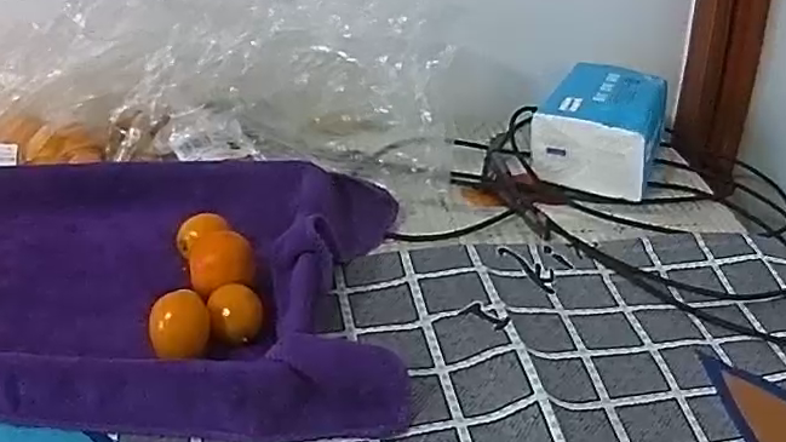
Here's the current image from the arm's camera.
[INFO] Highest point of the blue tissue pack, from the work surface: 57 millimeters
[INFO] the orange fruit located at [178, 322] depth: 371 millimeters
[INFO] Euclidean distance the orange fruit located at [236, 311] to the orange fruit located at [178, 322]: 34 millimeters
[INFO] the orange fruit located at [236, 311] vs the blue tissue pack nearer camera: the orange fruit
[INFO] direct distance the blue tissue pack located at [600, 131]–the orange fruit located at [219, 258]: 290 millimeters
